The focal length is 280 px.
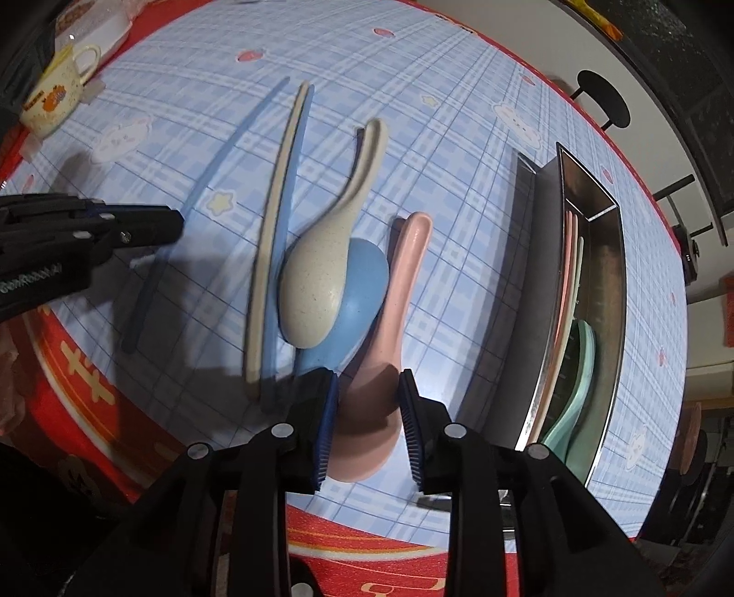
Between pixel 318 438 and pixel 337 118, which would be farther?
pixel 337 118

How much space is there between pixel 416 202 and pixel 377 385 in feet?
0.37

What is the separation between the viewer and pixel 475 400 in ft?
0.49

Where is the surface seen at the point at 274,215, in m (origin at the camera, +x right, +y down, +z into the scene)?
(-0.050, -0.049, 0.144)

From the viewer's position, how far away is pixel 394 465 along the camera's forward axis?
0.440 ft

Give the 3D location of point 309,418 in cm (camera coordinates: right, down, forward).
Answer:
(-1.8, 3.7, 8.5)

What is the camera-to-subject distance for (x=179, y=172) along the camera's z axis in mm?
138

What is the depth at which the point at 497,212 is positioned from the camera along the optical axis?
0.595 ft

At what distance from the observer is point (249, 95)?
0.16m

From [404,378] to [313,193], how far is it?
4.46 inches

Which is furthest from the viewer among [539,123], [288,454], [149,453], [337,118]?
[539,123]

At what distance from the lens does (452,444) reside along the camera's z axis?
0.07m

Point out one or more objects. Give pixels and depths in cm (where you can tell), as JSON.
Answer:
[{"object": "printed mug", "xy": [57, 98]}, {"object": "steel tray", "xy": [615, 285]}, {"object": "beige spoon", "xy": [317, 275], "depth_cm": 11.9}, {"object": "pink spoon", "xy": [390, 331], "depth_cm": 14.0}, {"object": "green spoon", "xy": [580, 392], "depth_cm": 14.8}, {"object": "blue spoon", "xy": [362, 299], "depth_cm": 13.0}]

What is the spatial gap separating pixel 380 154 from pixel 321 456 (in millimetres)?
160

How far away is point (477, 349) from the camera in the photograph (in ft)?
0.52

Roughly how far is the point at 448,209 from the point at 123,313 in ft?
0.69

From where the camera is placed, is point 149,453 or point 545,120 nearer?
point 149,453

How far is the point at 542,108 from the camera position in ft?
0.81
